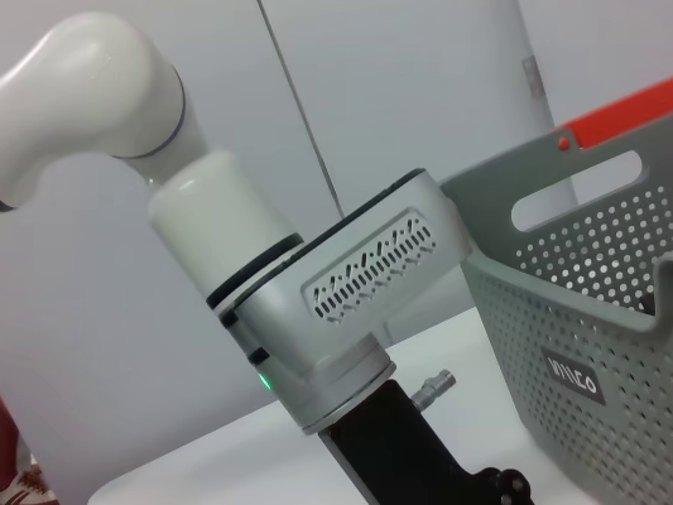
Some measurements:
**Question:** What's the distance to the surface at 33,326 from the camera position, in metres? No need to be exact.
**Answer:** 0.78 metres

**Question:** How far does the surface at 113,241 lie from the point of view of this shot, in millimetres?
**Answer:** 778 millimetres

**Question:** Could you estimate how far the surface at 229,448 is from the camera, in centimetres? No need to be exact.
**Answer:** 74 centimetres

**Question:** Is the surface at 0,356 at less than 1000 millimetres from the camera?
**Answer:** Yes

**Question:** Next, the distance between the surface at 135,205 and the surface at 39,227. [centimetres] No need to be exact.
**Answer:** 10 centimetres

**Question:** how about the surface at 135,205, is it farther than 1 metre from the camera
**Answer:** No

